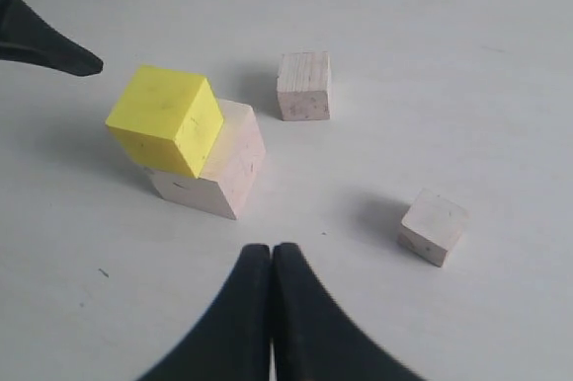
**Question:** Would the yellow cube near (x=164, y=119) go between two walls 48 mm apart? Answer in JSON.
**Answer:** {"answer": false}

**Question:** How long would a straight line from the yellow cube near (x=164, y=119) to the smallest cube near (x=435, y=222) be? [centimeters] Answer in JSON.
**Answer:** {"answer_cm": 22.2}

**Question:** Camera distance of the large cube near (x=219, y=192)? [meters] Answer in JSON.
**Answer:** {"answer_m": 0.412}

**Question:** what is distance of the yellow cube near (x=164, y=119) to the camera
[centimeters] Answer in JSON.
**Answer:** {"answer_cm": 35.9}

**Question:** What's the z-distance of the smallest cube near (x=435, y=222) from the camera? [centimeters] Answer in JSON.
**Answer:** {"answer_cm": 38.1}

